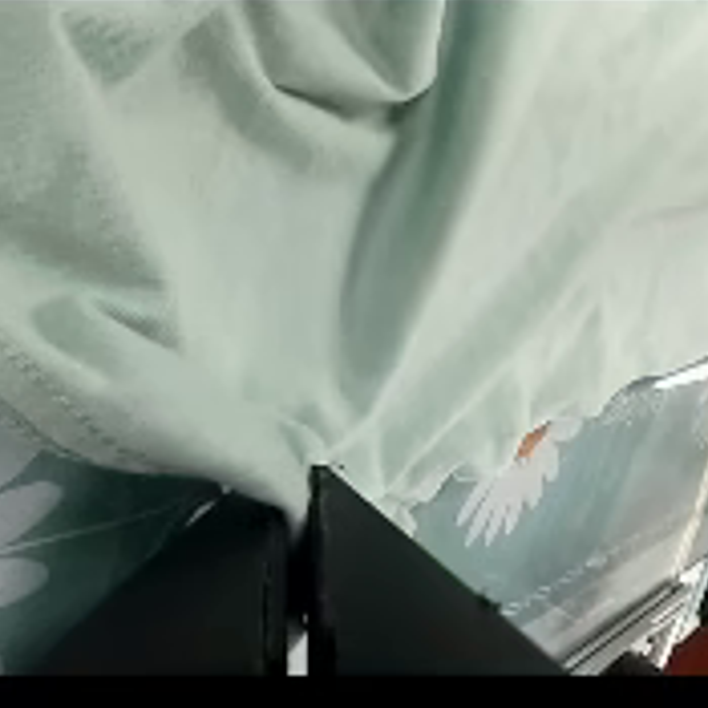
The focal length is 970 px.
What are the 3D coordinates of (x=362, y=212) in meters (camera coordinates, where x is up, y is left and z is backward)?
(0.040, -0.002, -0.275)

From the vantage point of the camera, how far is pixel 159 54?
19.5 cm

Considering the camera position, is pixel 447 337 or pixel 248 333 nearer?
pixel 248 333

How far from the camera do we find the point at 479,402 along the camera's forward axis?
1.186 feet

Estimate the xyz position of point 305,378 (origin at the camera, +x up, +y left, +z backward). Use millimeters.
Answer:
(-7, 14, -280)

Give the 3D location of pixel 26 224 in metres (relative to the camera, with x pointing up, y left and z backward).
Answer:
(0.025, 0.062, -0.181)

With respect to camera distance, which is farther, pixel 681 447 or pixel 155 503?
pixel 681 447

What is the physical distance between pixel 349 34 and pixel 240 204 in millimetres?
48

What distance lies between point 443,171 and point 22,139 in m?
0.14

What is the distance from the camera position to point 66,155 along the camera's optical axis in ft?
0.59

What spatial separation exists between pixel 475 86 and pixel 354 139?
0.04m

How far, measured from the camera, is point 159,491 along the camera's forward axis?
245mm

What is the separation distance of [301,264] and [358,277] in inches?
1.03

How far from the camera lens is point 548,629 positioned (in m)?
0.55

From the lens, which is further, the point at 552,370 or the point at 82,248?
the point at 552,370

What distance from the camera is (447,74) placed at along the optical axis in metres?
0.27

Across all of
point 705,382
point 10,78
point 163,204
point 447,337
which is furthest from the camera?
point 705,382

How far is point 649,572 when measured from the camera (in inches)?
27.20

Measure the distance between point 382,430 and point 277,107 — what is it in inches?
4.95

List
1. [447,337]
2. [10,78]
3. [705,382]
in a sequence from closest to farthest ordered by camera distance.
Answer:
1. [10,78]
2. [447,337]
3. [705,382]

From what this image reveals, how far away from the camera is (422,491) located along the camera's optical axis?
358 millimetres

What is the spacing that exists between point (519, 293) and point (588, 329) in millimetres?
82

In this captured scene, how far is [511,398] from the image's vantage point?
381 millimetres
